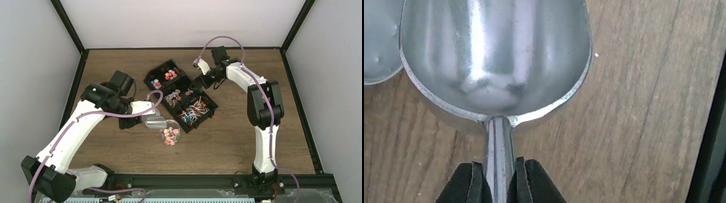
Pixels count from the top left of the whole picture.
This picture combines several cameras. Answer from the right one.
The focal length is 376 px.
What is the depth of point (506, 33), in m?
0.104
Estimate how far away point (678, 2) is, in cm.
27.2
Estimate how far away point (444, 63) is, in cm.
10.3
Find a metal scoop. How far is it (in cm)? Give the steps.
Location: (494, 6)
Endpoints: (414, 84), (580, 84)
Size in pixels = 580 - 414 = 166 px
Physical size ~ 4.6 cm
Depth = focal length * physical size / size in pixels = 376 * 4.6 / 166 = 10.4 cm
